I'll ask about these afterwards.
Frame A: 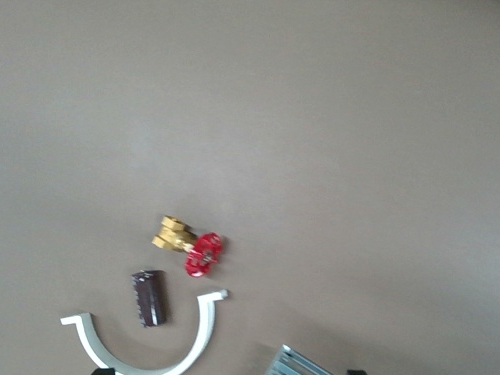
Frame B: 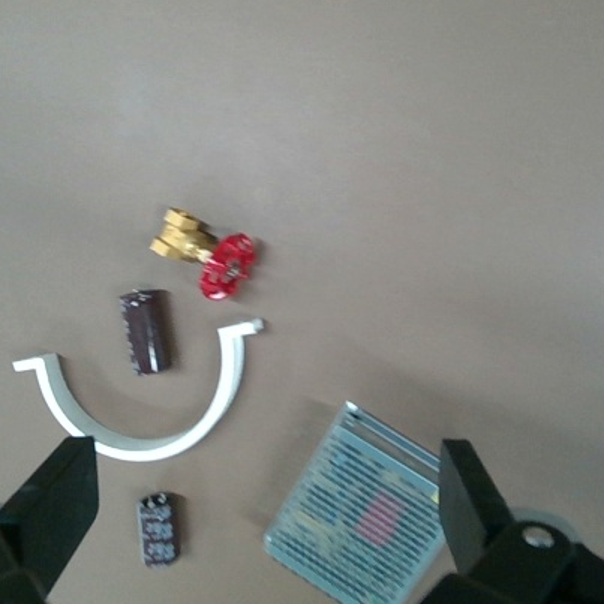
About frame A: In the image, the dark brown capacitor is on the left.
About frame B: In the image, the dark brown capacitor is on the left.
